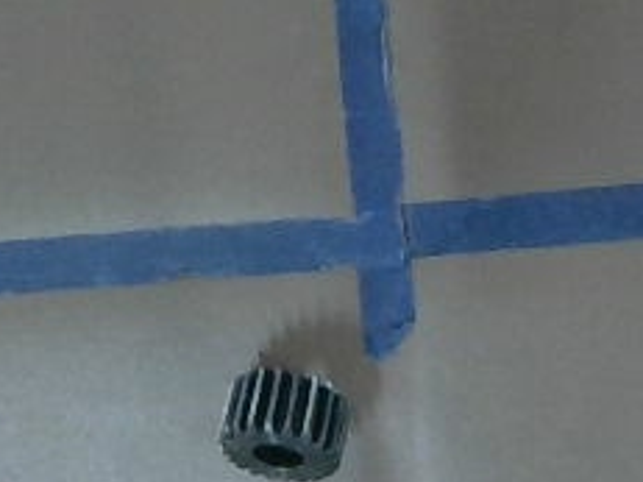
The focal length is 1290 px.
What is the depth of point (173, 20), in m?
0.234
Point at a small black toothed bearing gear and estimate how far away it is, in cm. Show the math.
Position in the image: (285, 424)
Edges: (225, 409), (344, 439)
Size in the image = sqrt((344 - 225)^2 + (439 - 409)^2) = 123 px
Real size: about 2.2 cm
Depth = focal length * real size / size in the image = 1290 * 2.2 / 123 = 23.1 cm
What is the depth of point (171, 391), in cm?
23.9
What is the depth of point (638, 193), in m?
0.227
